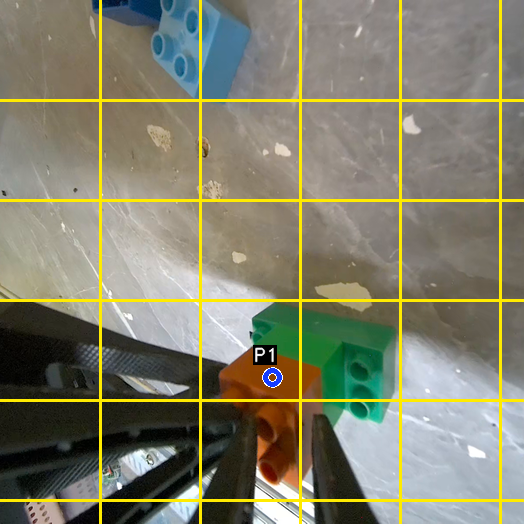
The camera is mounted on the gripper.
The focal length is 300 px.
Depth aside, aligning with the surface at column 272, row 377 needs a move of 3 mm left and 12 mm up.
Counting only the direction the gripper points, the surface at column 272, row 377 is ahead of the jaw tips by 10 mm.
